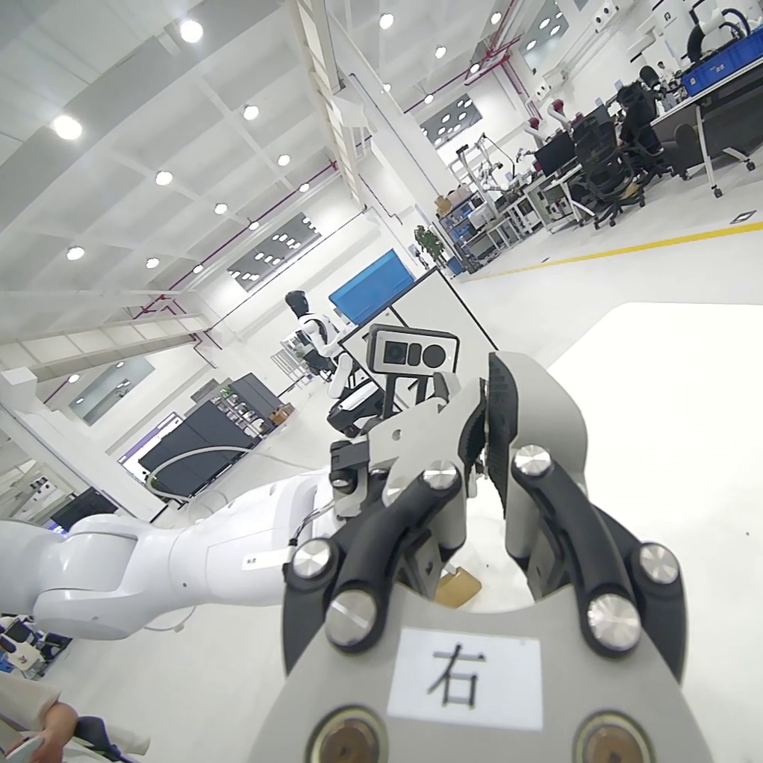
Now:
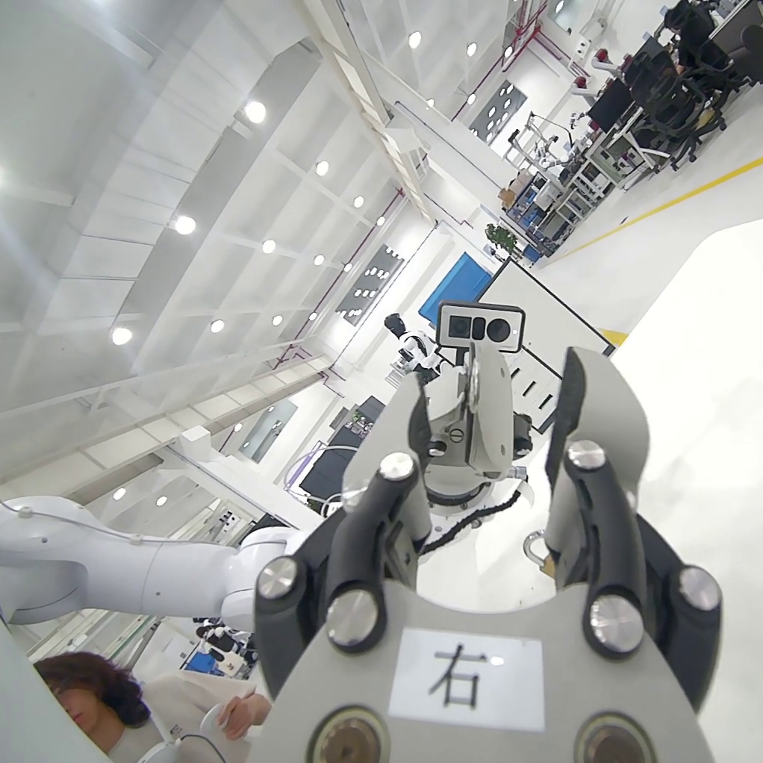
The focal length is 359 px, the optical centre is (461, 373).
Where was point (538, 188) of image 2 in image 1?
[474, 206]
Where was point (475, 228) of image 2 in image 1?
[405, 226]
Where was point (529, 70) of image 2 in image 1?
[490, 93]
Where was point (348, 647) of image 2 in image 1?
on the gripper
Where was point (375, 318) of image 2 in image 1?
[274, 289]
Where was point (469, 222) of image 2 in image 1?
[400, 218]
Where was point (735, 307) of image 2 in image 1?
[638, 378]
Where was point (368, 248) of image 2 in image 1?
[283, 211]
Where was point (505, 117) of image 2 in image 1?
[457, 128]
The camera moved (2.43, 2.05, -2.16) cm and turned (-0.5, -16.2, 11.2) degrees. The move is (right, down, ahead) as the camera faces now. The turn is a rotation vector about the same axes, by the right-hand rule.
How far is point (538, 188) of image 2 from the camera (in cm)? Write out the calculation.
In image 1: (474, 206)
Lens distortion: small
Corrected for the turn = (474, 206) rotated by (0.5, 16.2, -11.2) degrees = (544, 186)
Shift in x = 544 - 538 = 6 px, too small to triangulate
Depth by eye ≈ 611.9 cm
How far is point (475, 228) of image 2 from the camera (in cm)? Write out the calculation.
In image 1: (405, 226)
Lens distortion: small
Corrected for the turn = (405, 226) rotated by (0.5, 16.2, -11.2) degrees = (479, 228)
Shift in x = 479 - 475 = 4 px, too small to triangulate
Depth by eye ≈ 685.3 cm
